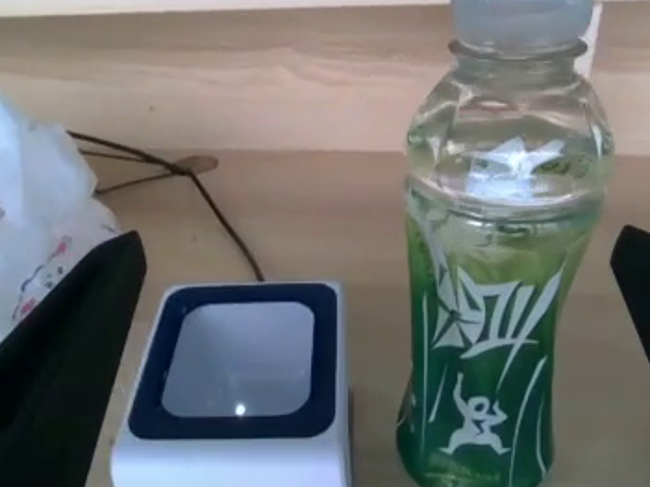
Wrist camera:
i need the depth for the white barcode scanner @ <239, 413>
[meters] No need to be exact.
Answer:
approximately 0.26 m
How far is the green label @ <504, 293> from where the picture was taken in meters? No need to be exact.
Answer:
approximately 0.20 m
Can you estimate how far the white barcode scanner @ <239, 413> is from the green label @ <504, 293> in meters? No need to be exact.
Answer:
approximately 0.13 m
What distance is the point at <254, 421> from the camera at in meters? No need to be exact.
Answer:
approximately 0.25 m
Judging by depth only, is the point at <10, 432> nearer to the viewer than the point at <563, 176>? (Y/N)
Answer:
Y
